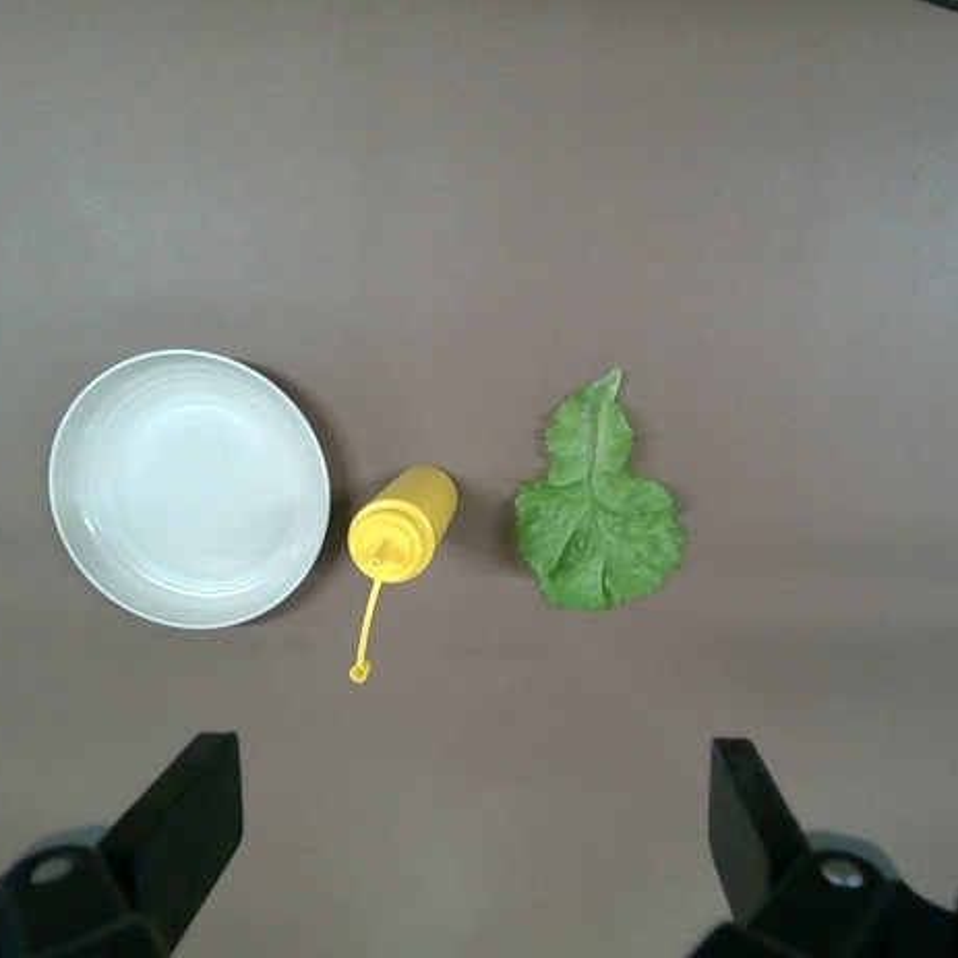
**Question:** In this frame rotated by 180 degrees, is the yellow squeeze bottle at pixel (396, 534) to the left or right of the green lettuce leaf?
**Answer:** right

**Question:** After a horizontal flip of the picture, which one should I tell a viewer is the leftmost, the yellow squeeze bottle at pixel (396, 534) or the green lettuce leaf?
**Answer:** the green lettuce leaf

